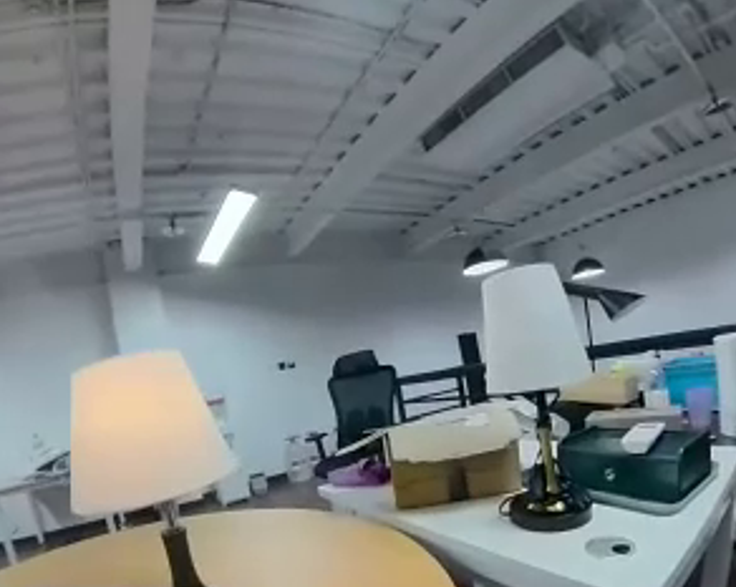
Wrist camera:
estimated depth of point column 270, row 112: 271 centimeters
3D distance between point column 74, row 278 and point column 270, row 112: 267 centimeters
larger camera distance point column 202, row 336 or point column 107, row 185: point column 202, row 336
